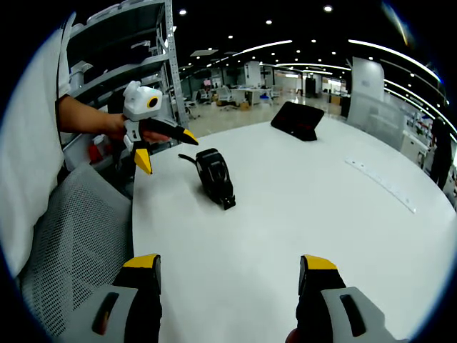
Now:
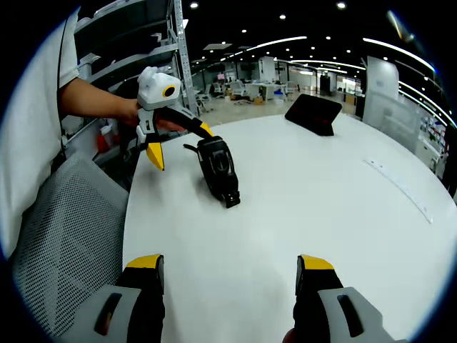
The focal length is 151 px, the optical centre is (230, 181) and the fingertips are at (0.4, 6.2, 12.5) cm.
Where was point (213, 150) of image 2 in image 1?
[211, 161]
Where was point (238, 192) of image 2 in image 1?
[233, 196]
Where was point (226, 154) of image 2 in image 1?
[222, 164]
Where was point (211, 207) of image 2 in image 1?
[209, 210]
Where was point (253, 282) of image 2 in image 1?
[250, 282]
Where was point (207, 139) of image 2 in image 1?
[203, 151]
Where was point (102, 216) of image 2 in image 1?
[109, 223]
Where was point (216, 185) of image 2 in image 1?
[214, 191]
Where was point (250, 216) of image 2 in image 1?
[246, 218]
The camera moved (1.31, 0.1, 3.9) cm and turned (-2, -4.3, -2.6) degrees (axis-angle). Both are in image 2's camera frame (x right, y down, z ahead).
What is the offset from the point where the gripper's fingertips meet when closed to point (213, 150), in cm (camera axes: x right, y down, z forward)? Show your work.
In image 1: (211, 161)
Lens distortion: small
With the camera's turn undone = (211, 161) rotated by (2, 4.3, 2.6) degrees = (223, 155)
Parallax in x = 223 - 213 = 10 px
Pixels from centre = 223 - 230 = -7 px
Depth = (focal length * move right - pixels from centre * move ahead) / parallax = (151 * 1.31 - (-7) * 3.9) / 10 = (197.81 - (-27.3)) / 10 = 225.11 / 10 = 22.5 cm
Right of the camera = (x - centre x) * depth / focal length = (213 - 230) * 22.5 / 151 = -2.5 cm
Down from the camera = (y - centre y) * depth / focal length = (150 - 181) * 22.5 / 151 = -4.6 cm
From the fingertips = (right, down, depth) - fingertips = (-2.5, -4.6, 22.5) - (0.4, 6.2, 12.5) = (-2.9, -10.8, 10.0) cm
Between the fingers? no
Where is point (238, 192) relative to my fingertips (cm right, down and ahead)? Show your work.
In image 1: (233, 196)
Lens distortion: small
With the camera's turn undone = (233, 196) rotated by (2, 4.3, 2.6) degrees = (244, 191)
Parallax in x = 244 - 238 = 6 px, too small to triangulate
Estimated depth ≈ 23.5 cm
Right of the camera = (x - centre x) * depth / focal length = (238 - 230) * 23.5 / 151 = 1.2 cm
Down from the camera = (y - centre y) * depth / focal length = (192 - 181) * 23.5 / 151 = 1.7 cm
From the fingertips = (right, down, depth) - fingertips = (1.2, 1.7, 23.5) - (0.4, 6.2, 12.5) = (0.8, -4.5, 11.0) cm
Between the fingers? no
